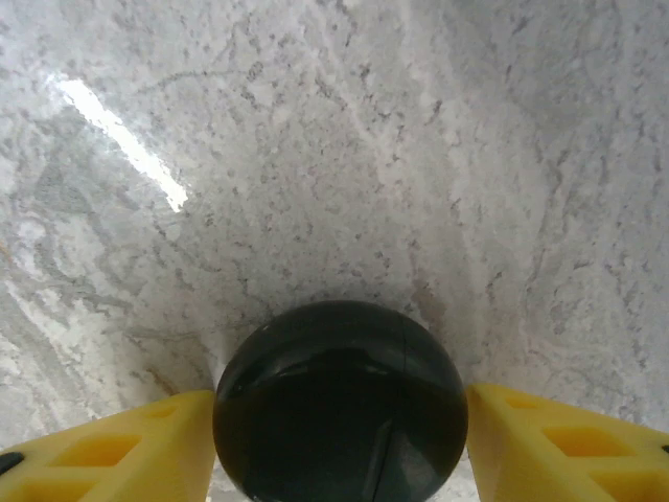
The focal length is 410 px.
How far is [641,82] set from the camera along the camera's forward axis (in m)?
0.070

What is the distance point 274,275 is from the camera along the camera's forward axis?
8.1 centimetres

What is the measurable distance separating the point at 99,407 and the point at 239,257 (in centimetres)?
5.0

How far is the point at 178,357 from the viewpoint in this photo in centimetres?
8.7

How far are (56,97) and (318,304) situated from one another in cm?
5.7

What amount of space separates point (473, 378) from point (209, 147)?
7.4cm

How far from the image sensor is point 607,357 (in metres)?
0.092

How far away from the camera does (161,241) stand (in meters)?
0.078

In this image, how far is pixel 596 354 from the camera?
92mm

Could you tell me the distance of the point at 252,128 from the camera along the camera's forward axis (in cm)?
7.1

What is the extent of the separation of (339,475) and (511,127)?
7.0cm

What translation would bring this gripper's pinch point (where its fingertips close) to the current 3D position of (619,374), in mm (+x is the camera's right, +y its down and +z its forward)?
(65, -7, 1)

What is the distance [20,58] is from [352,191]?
0.058m

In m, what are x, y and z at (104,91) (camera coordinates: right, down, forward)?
(-0.039, -0.027, 0.067)

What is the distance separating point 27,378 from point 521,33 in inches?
4.66

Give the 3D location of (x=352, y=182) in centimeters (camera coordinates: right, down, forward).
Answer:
(0.3, -1.3, 7.5)

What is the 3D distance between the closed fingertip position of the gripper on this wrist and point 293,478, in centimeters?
2.2

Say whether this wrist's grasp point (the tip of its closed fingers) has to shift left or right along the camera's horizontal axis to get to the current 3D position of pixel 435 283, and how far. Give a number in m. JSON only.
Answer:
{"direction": "right", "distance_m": 0.019}

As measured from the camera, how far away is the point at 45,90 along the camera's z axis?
2.64 inches

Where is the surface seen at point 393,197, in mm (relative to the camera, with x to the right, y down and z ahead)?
(11, -10, 76)

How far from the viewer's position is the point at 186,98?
6.8 cm
